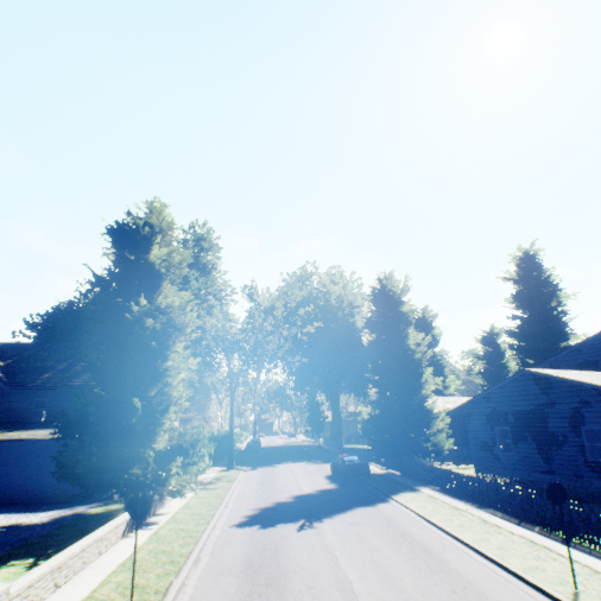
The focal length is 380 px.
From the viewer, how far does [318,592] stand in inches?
352

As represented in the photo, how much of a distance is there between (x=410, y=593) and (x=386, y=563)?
1.99 meters

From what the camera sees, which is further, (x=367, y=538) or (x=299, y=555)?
(x=367, y=538)

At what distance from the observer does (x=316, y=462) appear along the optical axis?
3812 cm

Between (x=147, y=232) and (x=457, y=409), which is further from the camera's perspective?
(x=457, y=409)

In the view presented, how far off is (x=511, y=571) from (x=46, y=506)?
2142 centimetres

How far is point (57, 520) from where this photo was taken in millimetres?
16085

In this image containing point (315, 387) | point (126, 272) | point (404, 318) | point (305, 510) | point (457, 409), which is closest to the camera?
point (305, 510)

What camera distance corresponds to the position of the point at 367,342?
31791 millimetres

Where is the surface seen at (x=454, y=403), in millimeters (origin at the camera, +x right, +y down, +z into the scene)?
(18273, 12412, 45434)

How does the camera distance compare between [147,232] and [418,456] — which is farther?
[418,456]

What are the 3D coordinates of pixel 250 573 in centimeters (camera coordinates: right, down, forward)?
(-141, 761, 1014)

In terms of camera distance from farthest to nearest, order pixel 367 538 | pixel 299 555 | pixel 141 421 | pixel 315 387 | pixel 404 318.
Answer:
1. pixel 315 387
2. pixel 404 318
3. pixel 141 421
4. pixel 367 538
5. pixel 299 555

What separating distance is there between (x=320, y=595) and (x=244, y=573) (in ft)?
8.31

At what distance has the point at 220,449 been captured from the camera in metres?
41.2

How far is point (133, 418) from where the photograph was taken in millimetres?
15966

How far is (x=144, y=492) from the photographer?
15437 mm

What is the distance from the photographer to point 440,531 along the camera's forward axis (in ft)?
45.6

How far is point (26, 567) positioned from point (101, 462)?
4726 millimetres

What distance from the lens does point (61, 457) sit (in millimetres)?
15157

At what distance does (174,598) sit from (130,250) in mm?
16240

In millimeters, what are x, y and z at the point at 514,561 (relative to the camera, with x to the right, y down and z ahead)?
(6035, 7390, 10572)

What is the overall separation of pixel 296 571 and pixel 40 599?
624cm
